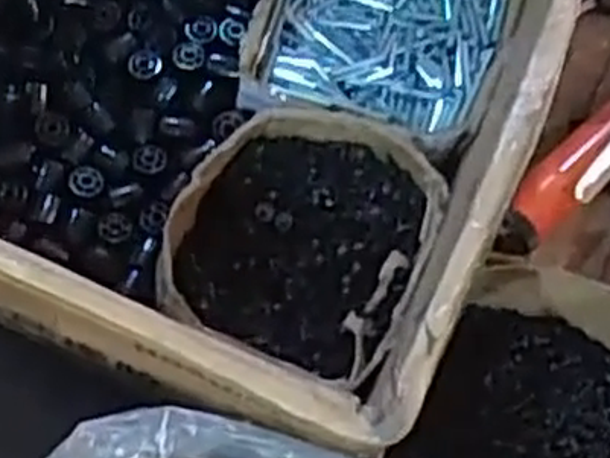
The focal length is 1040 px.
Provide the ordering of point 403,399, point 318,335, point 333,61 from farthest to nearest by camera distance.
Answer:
point 333,61 → point 318,335 → point 403,399

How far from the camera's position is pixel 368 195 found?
622mm

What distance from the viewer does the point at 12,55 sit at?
641 mm

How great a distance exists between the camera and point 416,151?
60.4 cm

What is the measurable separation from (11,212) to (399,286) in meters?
0.232

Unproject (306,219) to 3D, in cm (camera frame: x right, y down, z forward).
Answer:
(0.0, -0.6, 62.6)

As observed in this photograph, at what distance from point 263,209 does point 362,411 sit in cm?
19.7

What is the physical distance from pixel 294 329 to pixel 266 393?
142 mm

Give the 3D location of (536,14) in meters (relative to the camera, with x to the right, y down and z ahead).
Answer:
(0.134, -0.126, 0.630)

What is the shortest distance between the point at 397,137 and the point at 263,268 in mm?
110

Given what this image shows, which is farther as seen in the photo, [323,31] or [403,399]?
[323,31]

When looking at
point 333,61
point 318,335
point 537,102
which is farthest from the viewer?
point 333,61

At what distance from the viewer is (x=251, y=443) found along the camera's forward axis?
1.572 feet

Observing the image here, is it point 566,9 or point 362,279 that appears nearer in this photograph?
point 566,9

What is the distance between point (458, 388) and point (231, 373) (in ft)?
0.795

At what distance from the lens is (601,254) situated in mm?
757

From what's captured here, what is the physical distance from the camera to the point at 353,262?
2.027ft

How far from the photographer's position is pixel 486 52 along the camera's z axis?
65.6cm

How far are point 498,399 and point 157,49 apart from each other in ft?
1.005

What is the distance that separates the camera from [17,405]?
695 millimetres

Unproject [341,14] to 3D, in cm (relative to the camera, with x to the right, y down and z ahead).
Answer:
(2.4, -14.2, 69.1)

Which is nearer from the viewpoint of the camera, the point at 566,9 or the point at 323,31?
the point at 566,9

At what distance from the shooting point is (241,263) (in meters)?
0.624
